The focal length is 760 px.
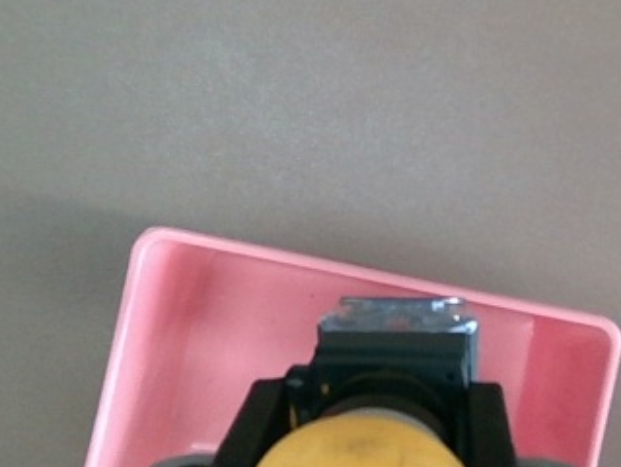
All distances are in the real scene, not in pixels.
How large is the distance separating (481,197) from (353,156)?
5.1cm

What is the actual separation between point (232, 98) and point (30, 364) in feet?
0.396

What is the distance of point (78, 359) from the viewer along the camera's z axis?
0.969 ft

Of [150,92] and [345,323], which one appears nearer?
[345,323]

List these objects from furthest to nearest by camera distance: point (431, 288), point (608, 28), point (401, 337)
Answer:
point (608, 28) → point (431, 288) → point (401, 337)

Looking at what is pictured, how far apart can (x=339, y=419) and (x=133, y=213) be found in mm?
179

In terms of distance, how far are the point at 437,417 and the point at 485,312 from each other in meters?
0.137

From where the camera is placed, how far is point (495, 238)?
11.16 inches

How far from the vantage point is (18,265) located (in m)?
0.294

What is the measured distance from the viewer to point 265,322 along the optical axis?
0.947 ft

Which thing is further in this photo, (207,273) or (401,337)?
(207,273)

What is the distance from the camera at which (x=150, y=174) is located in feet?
0.950

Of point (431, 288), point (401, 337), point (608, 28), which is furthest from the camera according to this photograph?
point (608, 28)

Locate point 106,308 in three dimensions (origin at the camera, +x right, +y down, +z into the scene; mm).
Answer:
(-73, 26, 294)

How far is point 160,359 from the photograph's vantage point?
0.852 feet

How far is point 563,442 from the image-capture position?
234mm

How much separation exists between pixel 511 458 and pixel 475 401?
19 millimetres

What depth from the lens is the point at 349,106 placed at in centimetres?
28.3

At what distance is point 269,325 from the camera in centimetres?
28.9

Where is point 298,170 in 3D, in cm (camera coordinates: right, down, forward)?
(-0.4, -2.4, 28.6)

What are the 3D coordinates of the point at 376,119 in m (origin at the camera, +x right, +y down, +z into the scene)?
(0.025, -0.043, 0.283)

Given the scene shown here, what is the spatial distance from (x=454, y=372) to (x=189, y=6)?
0.608 ft
